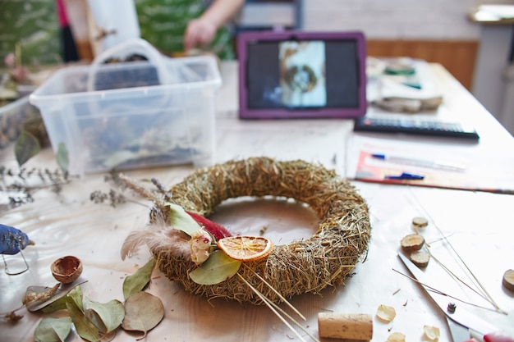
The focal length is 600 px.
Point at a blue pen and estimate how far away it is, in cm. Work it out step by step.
Pixel: (419, 162)
Endpoints: (371, 155), (465, 169)
Size in pixels = sqrt((465 - 371)^2 + (169 - 155)^2) = 95 px
Physical size: about 13.9 cm
Depth = focal length * physical size / size in pixels = 600 * 13.9 / 95 = 87.8 cm
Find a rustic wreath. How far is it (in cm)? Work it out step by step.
Pixel: (283, 259)
Endpoints: (153, 218), (370, 230)
Size in pixels = sqrt((370 - 153)^2 + (230 - 218)^2) = 217 px
Physical size: about 25.1 cm
Depth = focal length * physical size / size in pixels = 600 * 25.1 / 217 = 69.4 cm
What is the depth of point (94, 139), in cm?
90.3
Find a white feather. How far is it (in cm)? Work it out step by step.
Pixel: (157, 240)
Endpoints: (123, 242), (188, 239)
Size in pixels = sqrt((188 - 123)^2 + (242 - 239)^2) = 65 px
Physical size: about 7.3 cm
Depth = focal length * physical size / size in pixels = 600 * 7.3 / 65 = 67.4 cm
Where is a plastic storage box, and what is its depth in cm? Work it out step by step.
Pixel: (131, 112)
Endpoints: (43, 117), (213, 107)
Size in pixels = sqrt((213 - 43)^2 + (117 - 107)^2) = 170 px
Physical size: about 25.9 cm
Depth = focal length * physical size / size in pixels = 600 * 25.9 / 170 = 91.4 cm
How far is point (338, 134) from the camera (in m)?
0.987
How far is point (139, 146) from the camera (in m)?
0.913
